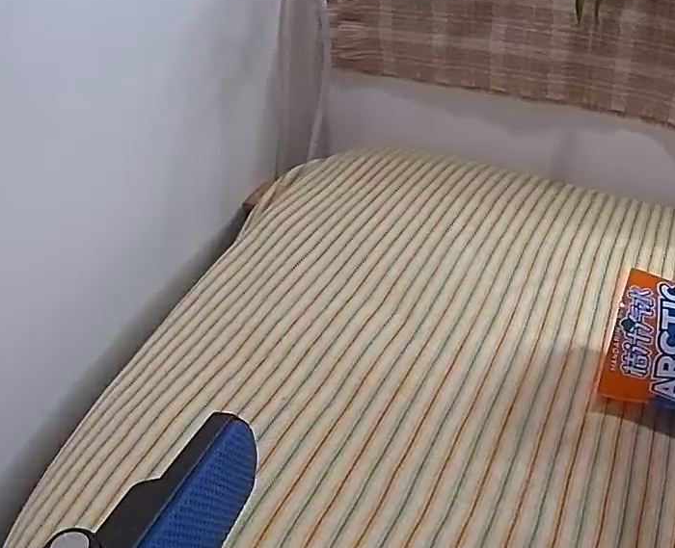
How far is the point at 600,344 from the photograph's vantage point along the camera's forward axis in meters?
0.303

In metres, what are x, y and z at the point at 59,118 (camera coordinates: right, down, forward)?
(-0.160, -0.082, 0.300)

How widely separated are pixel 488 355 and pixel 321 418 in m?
0.094

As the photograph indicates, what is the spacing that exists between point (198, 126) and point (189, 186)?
43mm

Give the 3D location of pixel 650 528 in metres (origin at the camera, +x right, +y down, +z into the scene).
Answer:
(0.126, 0.111, 0.211)

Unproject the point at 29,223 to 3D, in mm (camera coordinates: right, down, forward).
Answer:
(-175, -26, 300)

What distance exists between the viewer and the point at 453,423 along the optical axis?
269 mm

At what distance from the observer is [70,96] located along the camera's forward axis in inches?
11.91

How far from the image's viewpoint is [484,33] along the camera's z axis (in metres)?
0.422

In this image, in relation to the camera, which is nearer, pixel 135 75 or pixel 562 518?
pixel 562 518

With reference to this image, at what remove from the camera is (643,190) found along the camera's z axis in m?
0.435

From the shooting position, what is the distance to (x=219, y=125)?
0.437 meters

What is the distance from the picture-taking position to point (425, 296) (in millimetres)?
347

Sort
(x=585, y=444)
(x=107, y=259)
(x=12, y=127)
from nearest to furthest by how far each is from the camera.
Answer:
1. (x=585, y=444)
2. (x=12, y=127)
3. (x=107, y=259)

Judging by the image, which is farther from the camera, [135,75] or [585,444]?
[135,75]

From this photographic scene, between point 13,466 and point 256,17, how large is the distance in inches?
14.11

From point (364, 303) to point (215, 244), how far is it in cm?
17.6

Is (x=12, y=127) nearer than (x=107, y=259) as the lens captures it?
Yes

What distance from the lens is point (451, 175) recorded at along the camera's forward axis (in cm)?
46.5

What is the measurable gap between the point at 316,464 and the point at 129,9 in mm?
274

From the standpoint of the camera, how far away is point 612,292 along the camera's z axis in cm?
33.8

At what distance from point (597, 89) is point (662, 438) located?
0.280 meters

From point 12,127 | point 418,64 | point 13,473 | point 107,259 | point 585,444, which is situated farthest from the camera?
point 418,64
